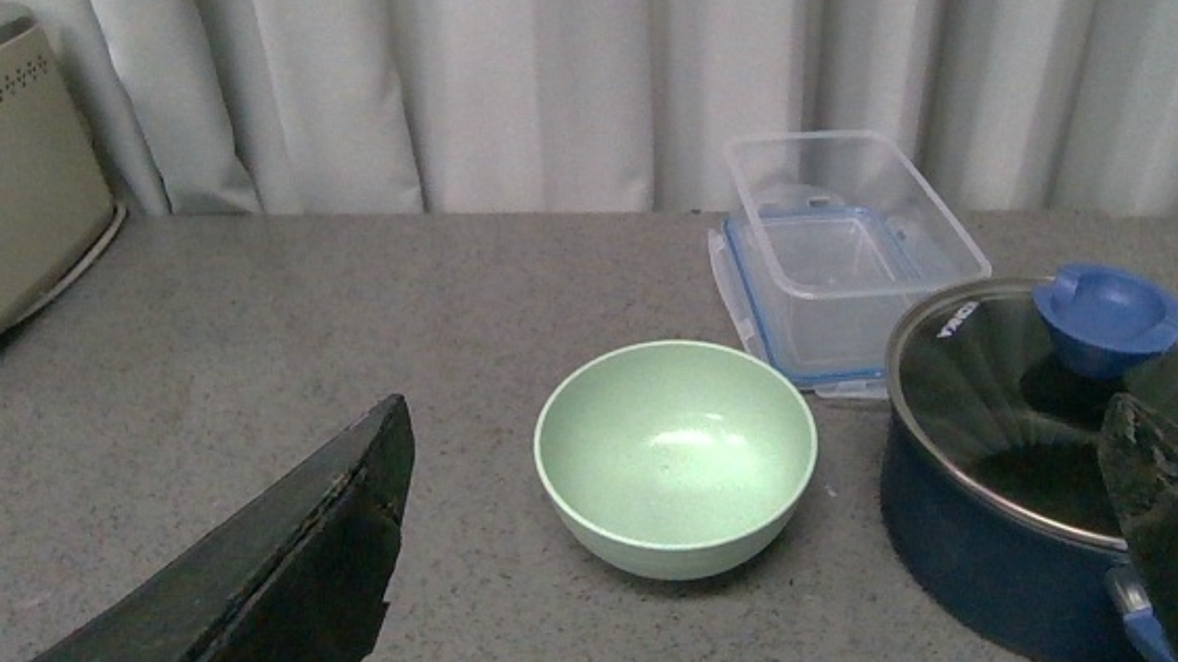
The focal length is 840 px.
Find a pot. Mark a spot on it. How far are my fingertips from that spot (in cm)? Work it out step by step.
Where the fingertips would meet: at (737, 416), depth ≈ 10.0 cm
Pot: at (994, 499), depth ≈ 31.8 cm
Ahead = object depth - fingertip depth = 31.8 - 10.0 = 21.8 cm
Right of the fingertips ≈ 11.6 cm
Down from the fingertips ≈ 8.1 cm
Distance = √(ahead² + right² + down²) = √(21.8² + 11.6² + 8.1²) = 26.0 cm
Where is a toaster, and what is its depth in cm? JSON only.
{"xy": [63, 216], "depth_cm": 60.2}
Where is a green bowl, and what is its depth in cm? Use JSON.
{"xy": [678, 447], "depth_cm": 44.9}
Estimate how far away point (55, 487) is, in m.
0.44
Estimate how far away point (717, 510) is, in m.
0.42
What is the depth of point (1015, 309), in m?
0.40
